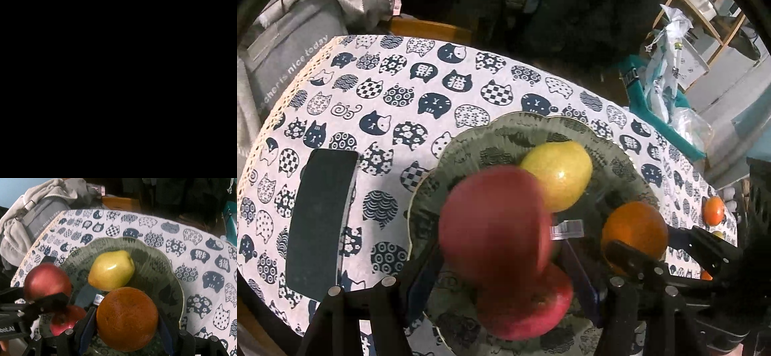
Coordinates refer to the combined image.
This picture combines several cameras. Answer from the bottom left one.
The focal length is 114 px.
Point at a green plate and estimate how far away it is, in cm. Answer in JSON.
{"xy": [175, 280], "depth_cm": 13.2}
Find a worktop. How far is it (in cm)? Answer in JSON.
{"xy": [213, 265], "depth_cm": 15.2}
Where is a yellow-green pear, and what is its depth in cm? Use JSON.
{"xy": [112, 270], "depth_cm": 16.7}
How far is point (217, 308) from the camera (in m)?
0.124
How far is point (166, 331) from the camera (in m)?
0.079
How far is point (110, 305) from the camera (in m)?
0.095
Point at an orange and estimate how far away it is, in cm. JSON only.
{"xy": [126, 319], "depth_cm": 8.5}
